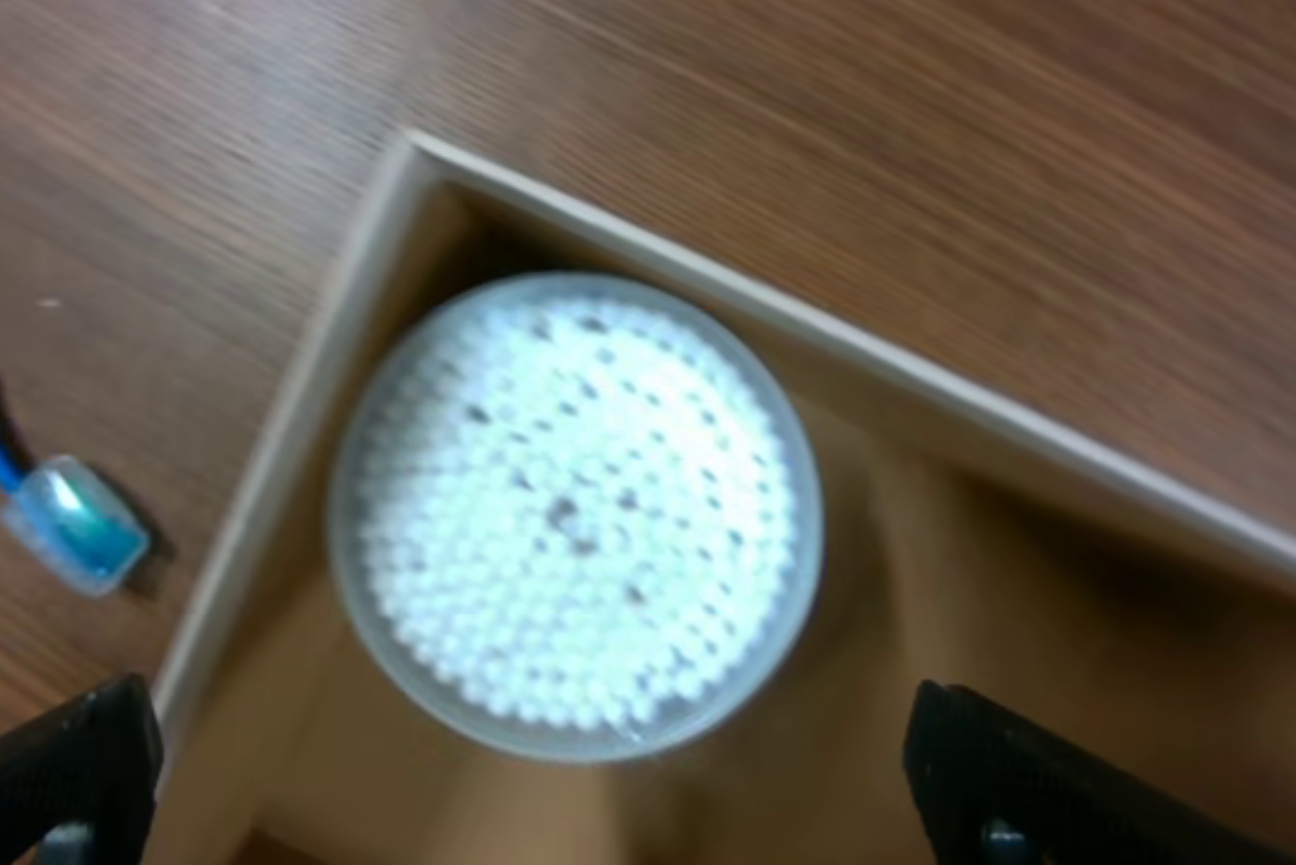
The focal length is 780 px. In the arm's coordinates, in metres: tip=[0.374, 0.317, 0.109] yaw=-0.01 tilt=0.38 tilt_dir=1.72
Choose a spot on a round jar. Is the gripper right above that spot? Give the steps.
Round jar: pixel (572, 519)
Going straight down, the gripper lands at: (565, 623)
Gap right in the picture ~ 0.002 m
Gap up in the picture ~ 0.018 m
Picture right, in the arm's axes = (cos(yaw), sin(yaw)) = (cos(-0.01), sin(-0.01)) = (1.000, -0.010)
Picture up, in the arm's axes = (-sin(yaw), cos(yaw)) = (0.010, 1.000)
Move = gap right * picture right + gap up * picture up = 0.002 * (1.000, -0.010) + 0.018 * (0.010, 1.000) = (0.002, 0.018) m
Target = tip + move = (0.374, 0.317) + (0.002, 0.018) = (0.376, 0.335) m
Length of the move = sqrt(0.002**2 + 0.018**2) = 0.018 m
Lined up (within 0.02 m)? 0.018 < 0.02, so yes
